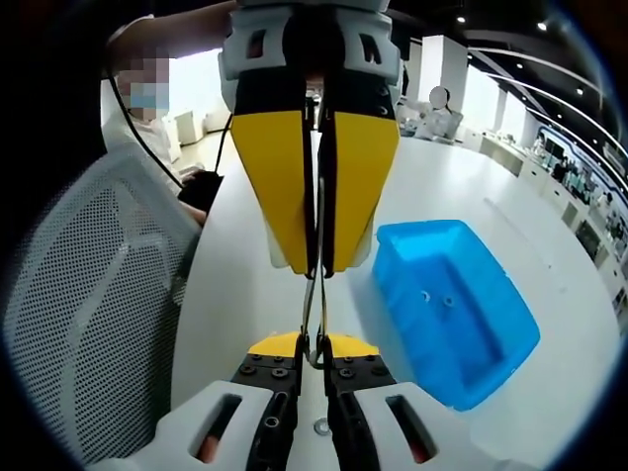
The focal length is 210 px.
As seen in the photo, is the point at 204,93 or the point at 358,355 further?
the point at 204,93

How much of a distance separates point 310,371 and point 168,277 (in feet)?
0.590

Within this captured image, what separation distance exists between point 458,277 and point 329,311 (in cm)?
15.5

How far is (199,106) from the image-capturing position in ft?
10.310

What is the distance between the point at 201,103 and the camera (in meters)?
3.120

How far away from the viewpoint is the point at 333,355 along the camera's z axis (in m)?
0.079

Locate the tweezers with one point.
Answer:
[314, 296]

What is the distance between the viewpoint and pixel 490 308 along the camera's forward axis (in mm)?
150

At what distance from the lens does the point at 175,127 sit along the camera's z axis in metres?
2.515

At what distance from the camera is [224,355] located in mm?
139

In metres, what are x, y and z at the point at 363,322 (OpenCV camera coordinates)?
(0.043, 0.075, 0.168)

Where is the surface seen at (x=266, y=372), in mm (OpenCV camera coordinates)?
(-18, 51, 65)

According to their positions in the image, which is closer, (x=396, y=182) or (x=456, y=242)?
(x=456, y=242)

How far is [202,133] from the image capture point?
135.77 inches

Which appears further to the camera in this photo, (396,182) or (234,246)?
(396,182)

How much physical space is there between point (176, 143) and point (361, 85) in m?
3.683

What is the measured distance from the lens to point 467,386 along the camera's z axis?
10.5cm

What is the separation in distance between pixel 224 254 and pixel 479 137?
3242mm
